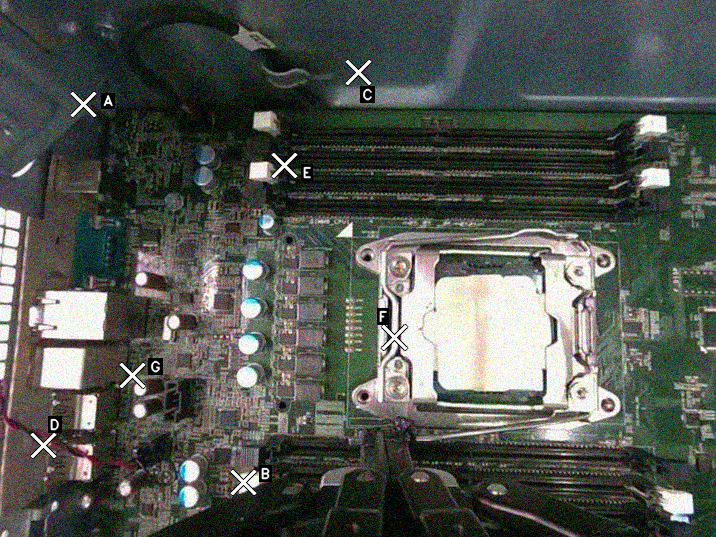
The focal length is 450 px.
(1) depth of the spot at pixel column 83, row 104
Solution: The spot at pixel column 83, row 104 sits about 0.140 meters away.
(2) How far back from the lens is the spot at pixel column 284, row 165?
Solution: I'd say 0.178 meters.
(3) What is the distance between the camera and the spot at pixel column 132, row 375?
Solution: Looks like 0.180 meters.
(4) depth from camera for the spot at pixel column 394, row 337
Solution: It's about 0.172 meters away.
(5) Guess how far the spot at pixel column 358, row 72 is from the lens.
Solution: Somewhere near 0.170 meters.
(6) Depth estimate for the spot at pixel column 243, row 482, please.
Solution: 0.156 meters, roughly.
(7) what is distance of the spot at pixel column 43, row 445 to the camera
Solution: Estimated at 0.159 meters.
